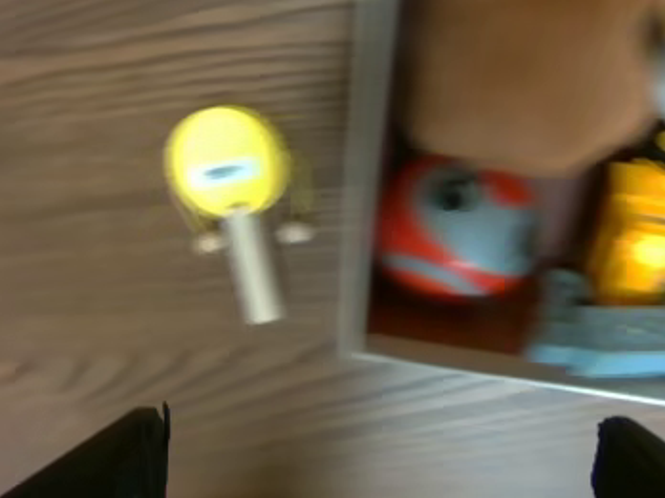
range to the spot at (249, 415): 35.0 cm
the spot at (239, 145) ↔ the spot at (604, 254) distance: 15.4 cm
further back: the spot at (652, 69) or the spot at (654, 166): The spot at (654, 166)
